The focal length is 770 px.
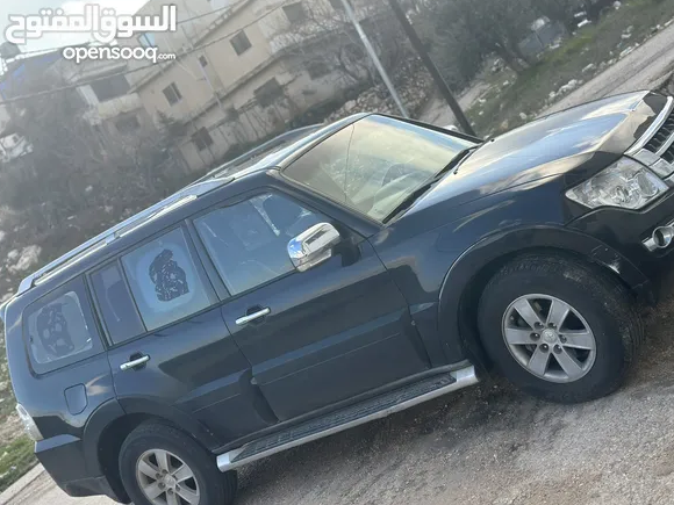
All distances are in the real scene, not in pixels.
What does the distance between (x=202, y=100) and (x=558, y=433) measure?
42047 millimetres

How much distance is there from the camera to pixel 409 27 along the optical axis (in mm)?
18143

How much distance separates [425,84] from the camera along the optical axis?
32.6m

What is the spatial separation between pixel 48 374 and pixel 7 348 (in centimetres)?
53

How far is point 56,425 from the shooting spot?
5524mm

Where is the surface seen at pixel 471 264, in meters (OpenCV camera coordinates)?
(0.69, 0.06, 3.96)

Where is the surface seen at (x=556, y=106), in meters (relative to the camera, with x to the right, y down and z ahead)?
(5.02, -3.35, 17.55)

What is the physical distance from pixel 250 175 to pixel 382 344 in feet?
4.34

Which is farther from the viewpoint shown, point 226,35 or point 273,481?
point 226,35

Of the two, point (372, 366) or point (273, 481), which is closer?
point (372, 366)

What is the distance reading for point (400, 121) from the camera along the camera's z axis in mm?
5619

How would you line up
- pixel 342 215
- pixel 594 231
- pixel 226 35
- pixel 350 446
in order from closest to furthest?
pixel 594 231 < pixel 342 215 < pixel 350 446 < pixel 226 35

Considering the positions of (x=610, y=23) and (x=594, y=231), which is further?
(x=610, y=23)

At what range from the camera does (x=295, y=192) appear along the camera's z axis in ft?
14.9

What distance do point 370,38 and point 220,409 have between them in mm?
31459

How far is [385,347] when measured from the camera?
14.3 feet

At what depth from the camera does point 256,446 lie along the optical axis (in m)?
4.94

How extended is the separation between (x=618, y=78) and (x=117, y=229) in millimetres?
12935

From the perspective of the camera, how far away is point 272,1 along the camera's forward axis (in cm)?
3828

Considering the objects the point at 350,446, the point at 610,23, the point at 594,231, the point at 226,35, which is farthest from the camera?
the point at 226,35

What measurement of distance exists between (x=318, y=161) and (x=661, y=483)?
269 cm

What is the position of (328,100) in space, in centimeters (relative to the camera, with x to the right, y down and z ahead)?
(-42, -735, 3718)

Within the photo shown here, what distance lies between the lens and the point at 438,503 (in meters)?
3.99
